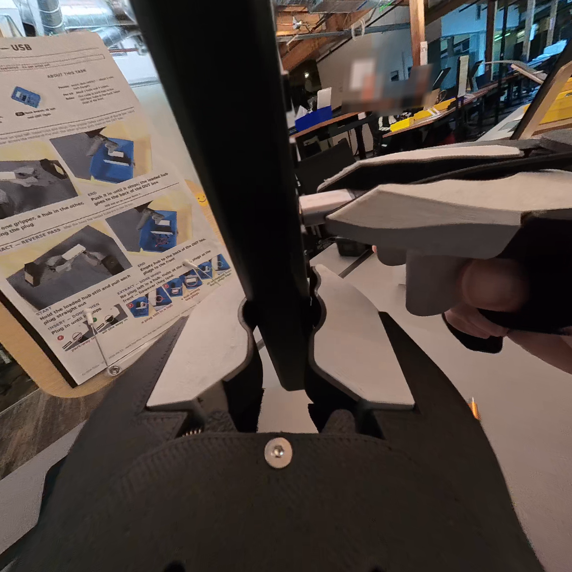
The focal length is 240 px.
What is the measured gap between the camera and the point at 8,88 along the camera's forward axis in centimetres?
31.1

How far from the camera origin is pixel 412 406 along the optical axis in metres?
0.062

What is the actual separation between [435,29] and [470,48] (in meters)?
0.795

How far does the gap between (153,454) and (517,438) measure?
0.349 meters

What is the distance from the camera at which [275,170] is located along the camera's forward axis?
0.057 m

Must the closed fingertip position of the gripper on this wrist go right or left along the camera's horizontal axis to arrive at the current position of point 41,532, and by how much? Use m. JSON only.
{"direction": "left", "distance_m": 0.044}

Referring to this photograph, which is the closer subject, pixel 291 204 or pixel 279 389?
pixel 291 204

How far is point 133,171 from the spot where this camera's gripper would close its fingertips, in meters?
0.374

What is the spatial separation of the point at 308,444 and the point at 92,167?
465 millimetres

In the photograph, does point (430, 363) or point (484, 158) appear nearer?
point (430, 363)

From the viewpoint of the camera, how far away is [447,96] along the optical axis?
423.5cm

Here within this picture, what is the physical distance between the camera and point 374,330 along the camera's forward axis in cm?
8.5

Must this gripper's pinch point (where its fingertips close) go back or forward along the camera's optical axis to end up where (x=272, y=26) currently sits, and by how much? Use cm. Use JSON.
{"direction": "back", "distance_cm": 10.2}

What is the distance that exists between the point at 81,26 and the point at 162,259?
3.518 metres

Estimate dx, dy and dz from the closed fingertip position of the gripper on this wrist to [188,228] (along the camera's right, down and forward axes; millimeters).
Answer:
(-167, -90, 270)

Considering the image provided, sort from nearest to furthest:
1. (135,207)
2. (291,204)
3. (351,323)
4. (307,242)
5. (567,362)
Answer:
(291,204) → (351,323) → (567,362) → (135,207) → (307,242)

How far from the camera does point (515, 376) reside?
0.966ft

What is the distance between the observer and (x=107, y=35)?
2.493 meters

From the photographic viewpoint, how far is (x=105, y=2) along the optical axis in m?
2.268

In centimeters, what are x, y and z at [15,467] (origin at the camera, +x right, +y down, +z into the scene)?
(-159.2, 106.8, 141.0)

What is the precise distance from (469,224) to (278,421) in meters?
0.351

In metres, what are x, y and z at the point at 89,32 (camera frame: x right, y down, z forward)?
(-0.287, -0.372, 0.352)

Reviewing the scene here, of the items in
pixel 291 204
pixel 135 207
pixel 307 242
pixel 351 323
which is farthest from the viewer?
pixel 307 242

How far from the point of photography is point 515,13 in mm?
4363

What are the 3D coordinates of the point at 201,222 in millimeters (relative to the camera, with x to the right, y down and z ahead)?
(-150, -112, 425)

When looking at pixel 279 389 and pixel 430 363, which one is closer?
pixel 430 363

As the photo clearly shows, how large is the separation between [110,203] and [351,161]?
108.9 cm
